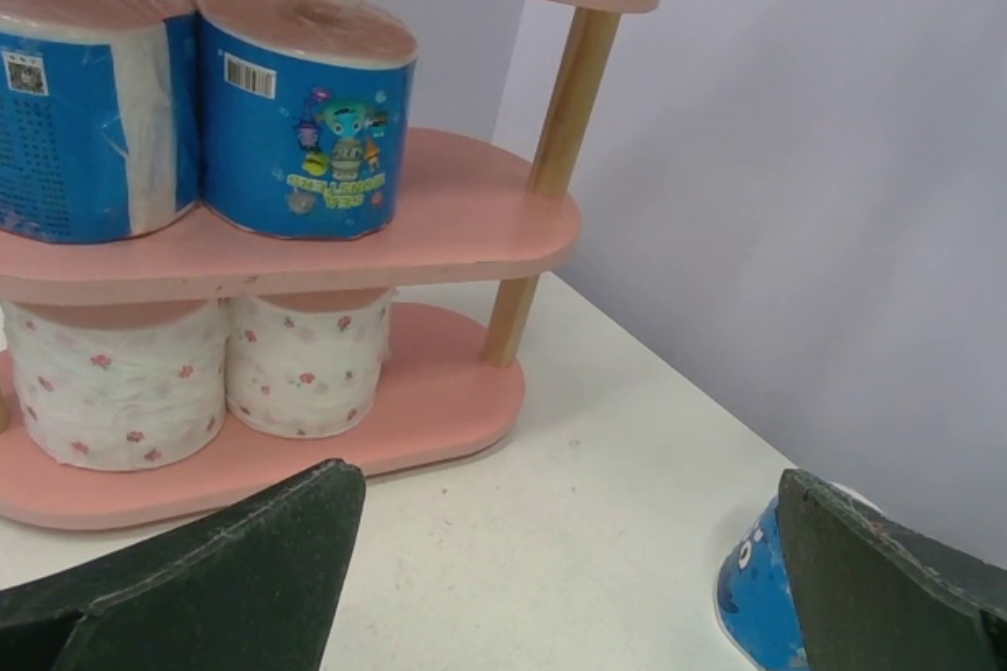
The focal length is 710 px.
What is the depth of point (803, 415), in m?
0.738
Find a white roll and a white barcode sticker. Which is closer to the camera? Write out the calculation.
White roll: at (116, 365), depth ≈ 38.5 cm
White barcode sticker: at (252, 78), depth ≈ 33.2 cm
Depths: 33.2 < 38.5
Closer: white barcode sticker
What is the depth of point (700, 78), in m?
0.689
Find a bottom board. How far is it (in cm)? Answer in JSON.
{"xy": [446, 407], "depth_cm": 57.0}
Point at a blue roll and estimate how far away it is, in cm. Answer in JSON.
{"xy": [48, 81], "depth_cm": 28.6}
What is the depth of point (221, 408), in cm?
47.5
